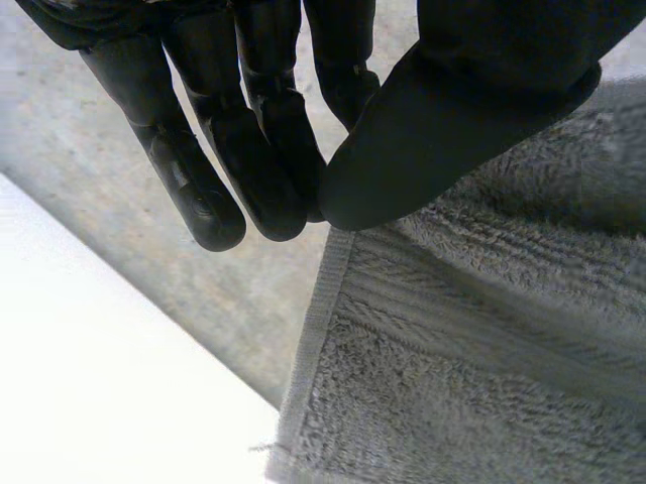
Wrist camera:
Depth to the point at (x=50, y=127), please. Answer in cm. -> I'd estimate 64 centimeters.
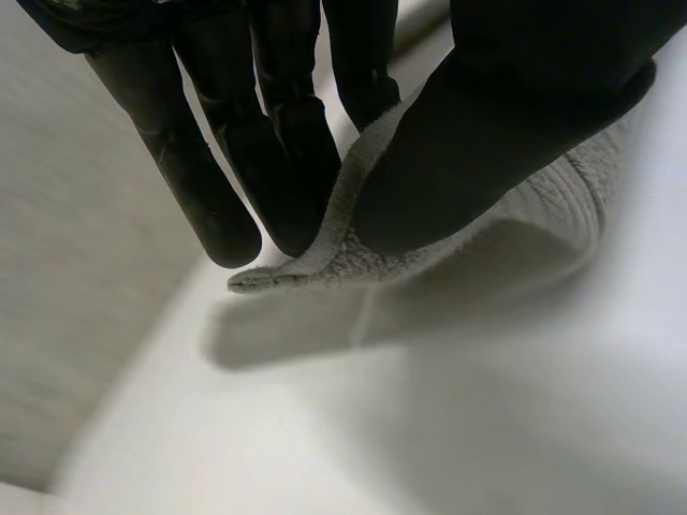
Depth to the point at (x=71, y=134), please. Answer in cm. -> I'd estimate 56 centimeters.
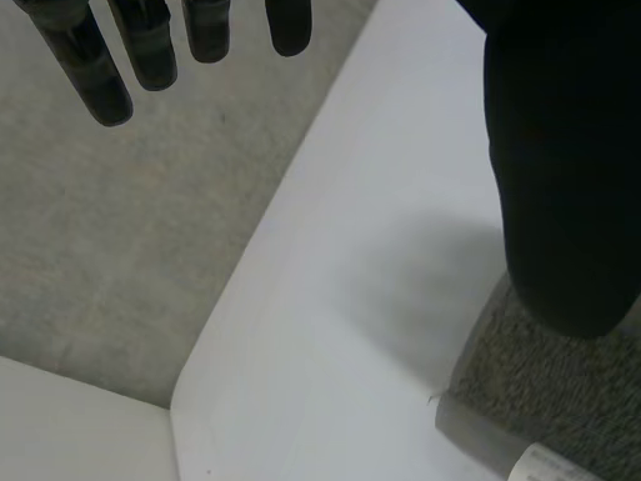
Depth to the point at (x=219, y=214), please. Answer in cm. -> I'd estimate 61 centimeters.
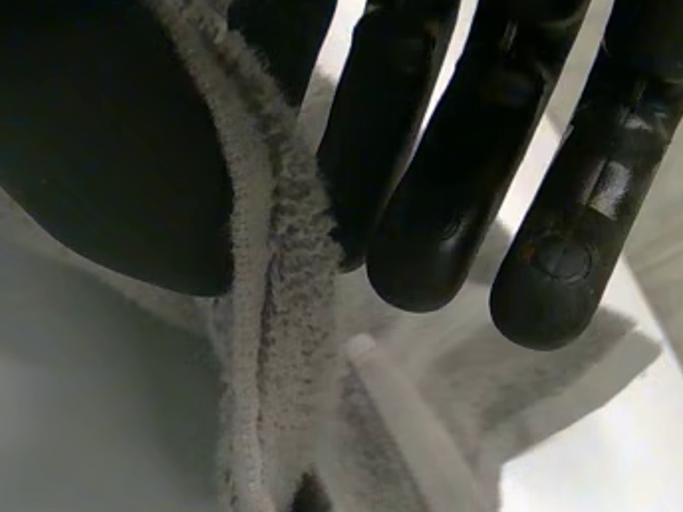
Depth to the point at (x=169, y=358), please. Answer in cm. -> I'd estimate 24 centimeters.
